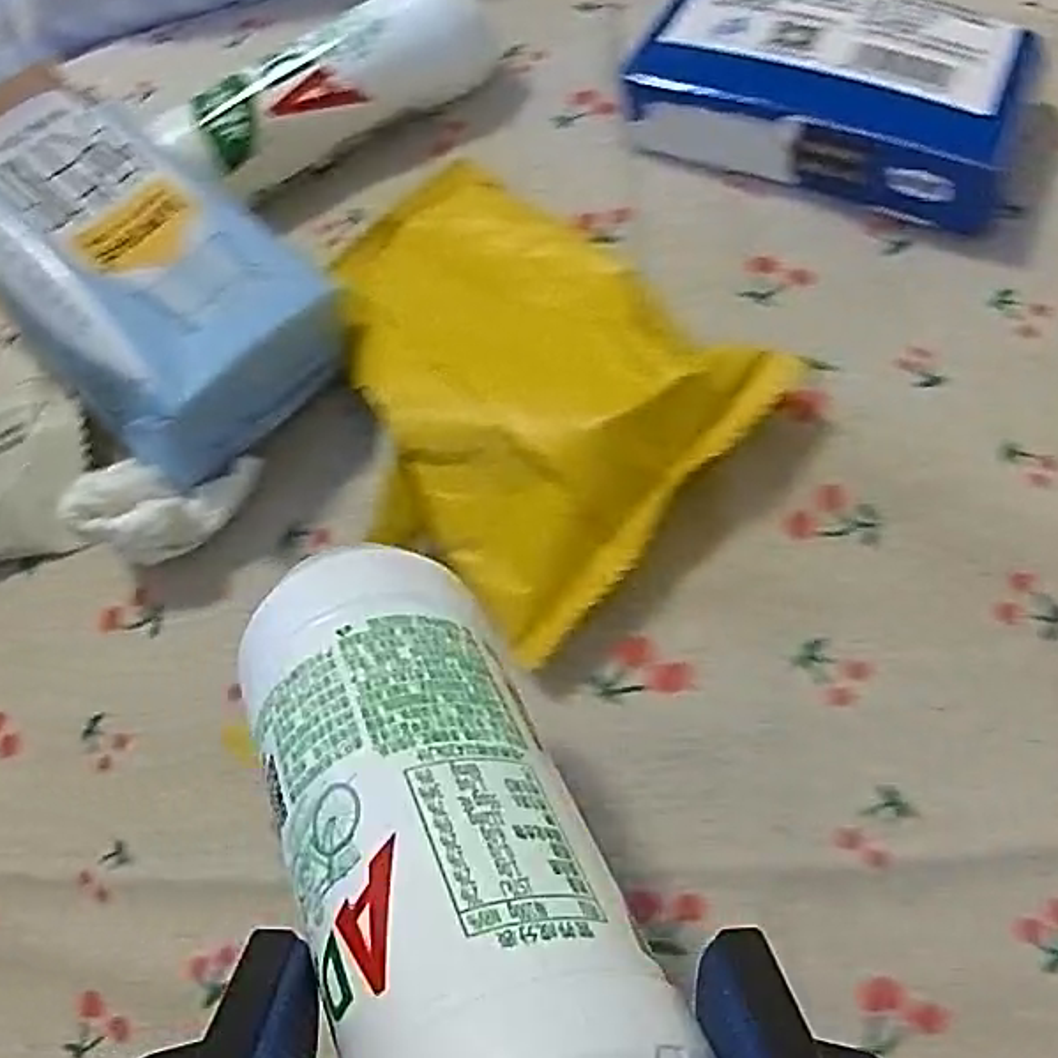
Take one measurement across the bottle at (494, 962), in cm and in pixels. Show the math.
True size ~ 3.4 cm
Edges: (323, 1014), (631, 922)
Size in the image = sqrt((631 - 323)**2 + (1014 - 922)**2) = 321 px
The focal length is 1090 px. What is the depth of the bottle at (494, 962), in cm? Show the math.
Depth = focal length * true size / size in the image = 1090 * 3.4 / 321 = 11.5 cm
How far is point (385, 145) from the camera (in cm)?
27.7
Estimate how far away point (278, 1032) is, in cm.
9.7
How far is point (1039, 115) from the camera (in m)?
0.228
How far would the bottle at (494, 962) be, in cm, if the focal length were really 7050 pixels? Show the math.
Depth = focal length * true size / size in the image = 7050 * 3.4 / 321 = 74.7 cm
